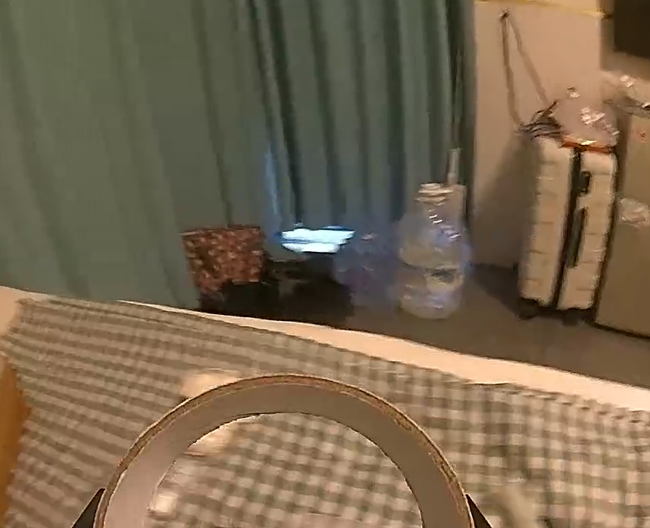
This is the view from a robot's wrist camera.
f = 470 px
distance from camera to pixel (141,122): 1.30 metres
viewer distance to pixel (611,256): 1.39 metres
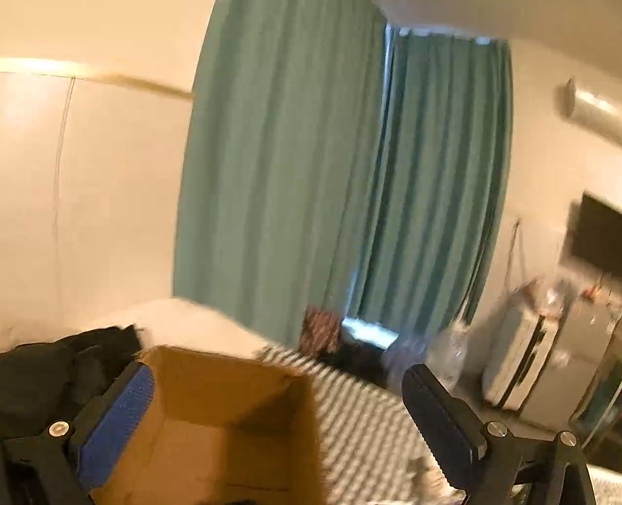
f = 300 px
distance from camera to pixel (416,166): 1.95 metres
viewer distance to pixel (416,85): 1.87 metres
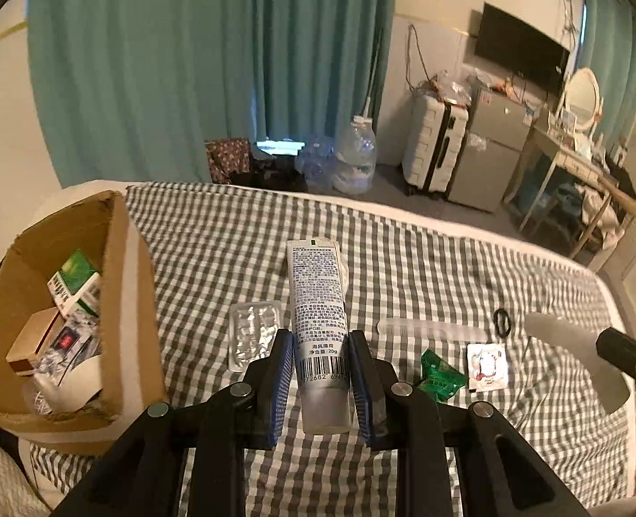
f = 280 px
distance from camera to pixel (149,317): 0.26 metres
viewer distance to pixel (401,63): 1.39 metres
